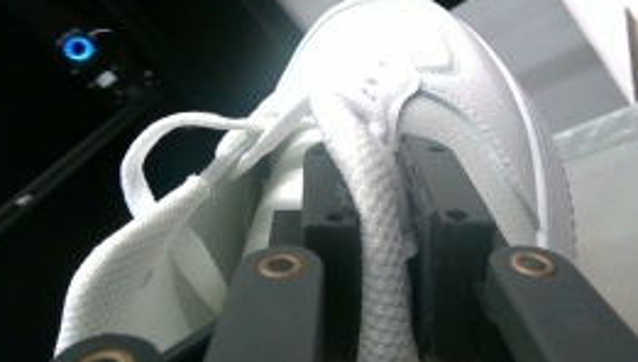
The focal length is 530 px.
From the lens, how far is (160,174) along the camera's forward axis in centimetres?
136.3

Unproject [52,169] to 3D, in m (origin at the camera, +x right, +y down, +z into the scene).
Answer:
(-0.592, -0.025, 1.186)

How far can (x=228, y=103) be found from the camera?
151.5 cm

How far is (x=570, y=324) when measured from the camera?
0.061 metres

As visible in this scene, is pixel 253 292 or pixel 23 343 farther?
pixel 23 343

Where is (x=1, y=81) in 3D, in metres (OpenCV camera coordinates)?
(-0.715, -0.224, 1.187)

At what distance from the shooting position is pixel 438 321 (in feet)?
0.267

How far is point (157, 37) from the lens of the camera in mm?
1425

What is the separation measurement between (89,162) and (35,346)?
1.342 ft

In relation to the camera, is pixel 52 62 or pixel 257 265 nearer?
pixel 257 265

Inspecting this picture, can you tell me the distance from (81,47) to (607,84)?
58.34 inches

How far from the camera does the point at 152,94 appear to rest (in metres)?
1.402

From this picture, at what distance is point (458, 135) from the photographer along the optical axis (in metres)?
0.148

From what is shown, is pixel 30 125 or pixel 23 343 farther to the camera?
pixel 30 125

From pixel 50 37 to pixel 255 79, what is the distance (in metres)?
0.517

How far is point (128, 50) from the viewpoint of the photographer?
1.398 metres

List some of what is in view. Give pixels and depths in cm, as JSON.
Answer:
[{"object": "padded tongue", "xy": [375, 211], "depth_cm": 9.0}]
